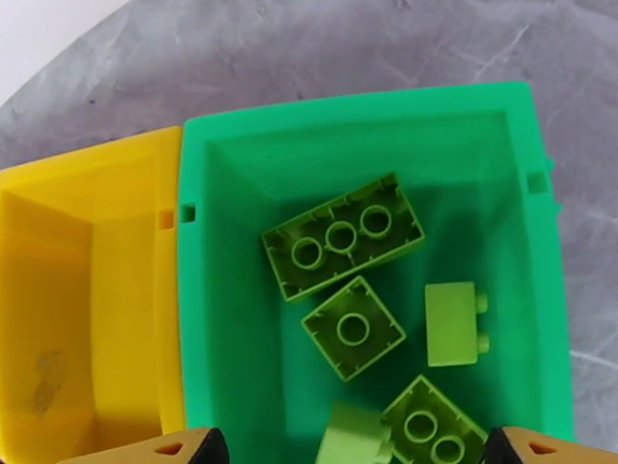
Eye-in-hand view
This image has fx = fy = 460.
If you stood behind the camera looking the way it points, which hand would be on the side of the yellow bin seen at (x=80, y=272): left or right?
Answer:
left
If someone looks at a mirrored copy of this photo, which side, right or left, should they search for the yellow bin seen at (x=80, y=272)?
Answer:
right
